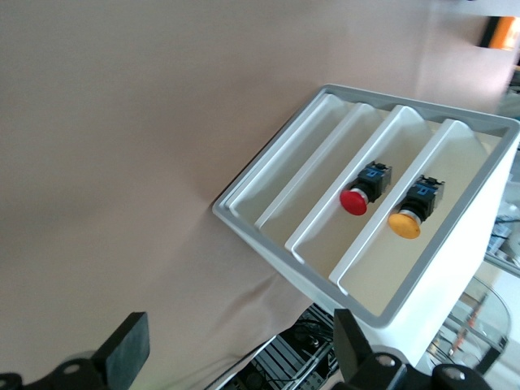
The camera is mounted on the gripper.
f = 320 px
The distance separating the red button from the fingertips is 10.4 in.
